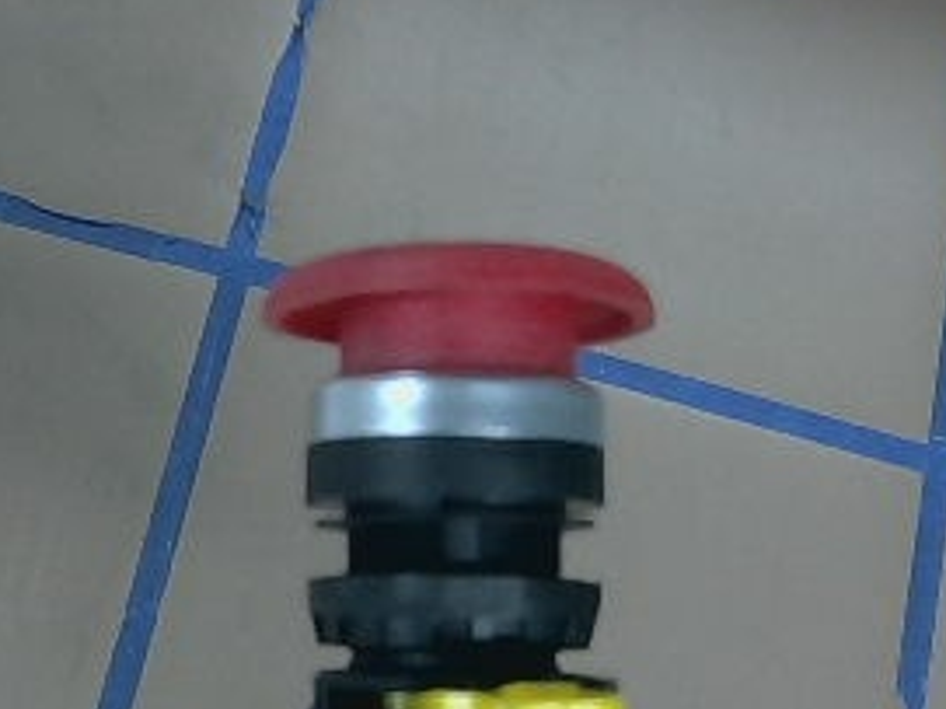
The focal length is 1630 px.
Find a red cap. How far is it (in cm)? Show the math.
Pixel: (473, 309)
Edges: (266, 304), (650, 311)
Apparent size = sqrt((650 - 266)^2 + (311 - 304)^2) = 384 px
True size ≈ 3.7 cm
Distance from the camera = focal length * true size / apparent size = 1630 * 3.7 / 384 = 15.7 cm
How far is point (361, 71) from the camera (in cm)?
52.2
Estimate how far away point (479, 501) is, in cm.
15.1
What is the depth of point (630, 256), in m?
0.520
